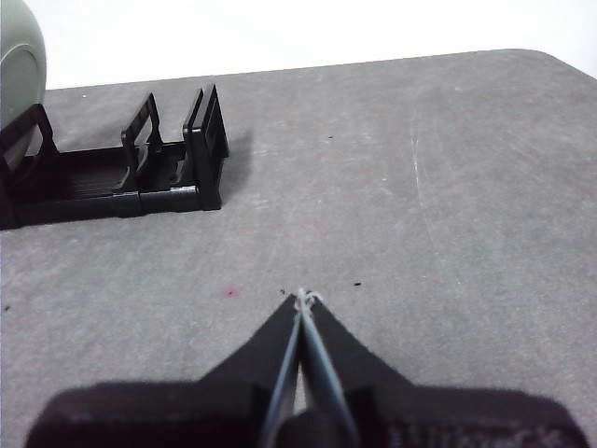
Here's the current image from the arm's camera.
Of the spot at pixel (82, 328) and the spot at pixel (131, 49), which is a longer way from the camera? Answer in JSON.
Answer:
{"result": "spot at pixel (131, 49)"}
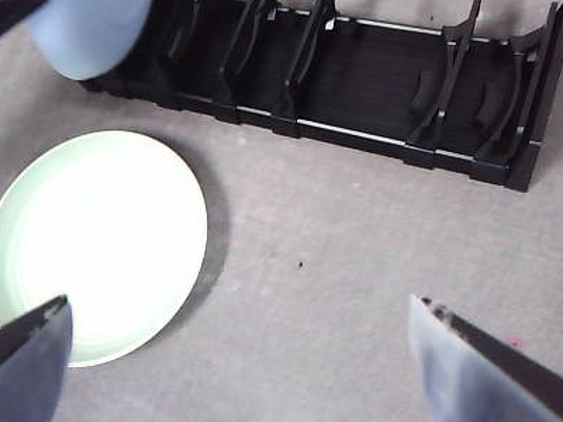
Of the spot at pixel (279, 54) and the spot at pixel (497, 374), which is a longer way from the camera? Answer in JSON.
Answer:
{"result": "spot at pixel (279, 54)"}
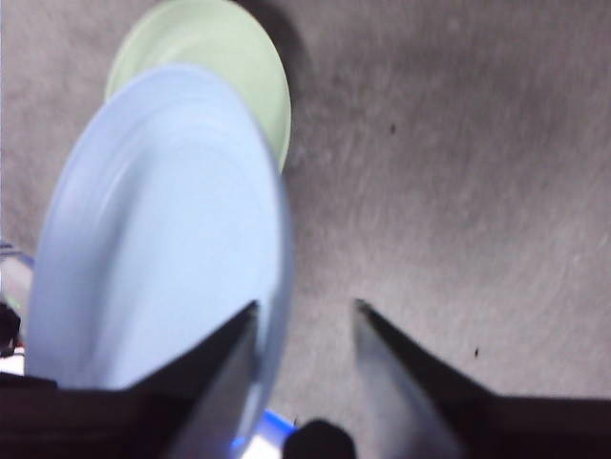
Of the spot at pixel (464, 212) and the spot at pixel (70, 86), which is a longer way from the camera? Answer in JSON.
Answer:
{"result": "spot at pixel (70, 86)"}
